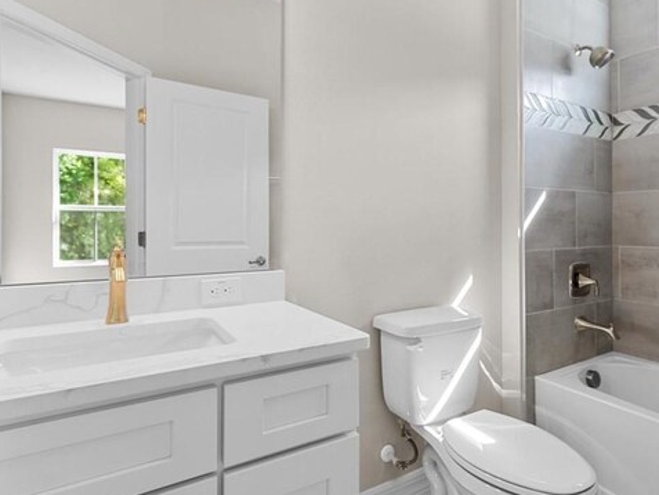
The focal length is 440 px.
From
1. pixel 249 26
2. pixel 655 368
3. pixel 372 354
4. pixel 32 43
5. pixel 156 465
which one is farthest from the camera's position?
pixel 655 368

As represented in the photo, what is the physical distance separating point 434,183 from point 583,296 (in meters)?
1.02

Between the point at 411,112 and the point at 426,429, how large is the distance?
1.20m

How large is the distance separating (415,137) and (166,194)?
954 mm

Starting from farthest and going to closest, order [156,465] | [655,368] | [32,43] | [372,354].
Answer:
1. [655,368]
2. [372,354]
3. [32,43]
4. [156,465]

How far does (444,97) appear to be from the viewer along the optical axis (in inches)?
70.3

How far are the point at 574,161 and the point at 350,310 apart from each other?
1.36 meters

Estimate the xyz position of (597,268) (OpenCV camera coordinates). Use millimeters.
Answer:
(1390, 111, 2133)

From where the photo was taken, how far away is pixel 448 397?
1.59m

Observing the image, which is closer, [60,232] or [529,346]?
[60,232]

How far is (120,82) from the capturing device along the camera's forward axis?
4.13ft

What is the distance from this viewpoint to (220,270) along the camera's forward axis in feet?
4.56

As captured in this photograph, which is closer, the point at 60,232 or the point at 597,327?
the point at 60,232

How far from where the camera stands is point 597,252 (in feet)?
6.99

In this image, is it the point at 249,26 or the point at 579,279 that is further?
the point at 579,279

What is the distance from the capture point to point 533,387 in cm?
190

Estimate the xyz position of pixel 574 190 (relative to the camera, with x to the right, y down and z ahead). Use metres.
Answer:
(1.20, -0.28, 2.02)

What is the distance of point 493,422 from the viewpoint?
4.74 ft

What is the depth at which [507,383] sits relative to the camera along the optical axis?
1.95m

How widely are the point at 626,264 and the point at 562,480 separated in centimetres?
148

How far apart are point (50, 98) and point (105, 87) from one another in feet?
0.45

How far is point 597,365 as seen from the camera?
2050 mm

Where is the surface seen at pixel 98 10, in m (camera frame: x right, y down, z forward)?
(-0.62, -0.64, 1.22)
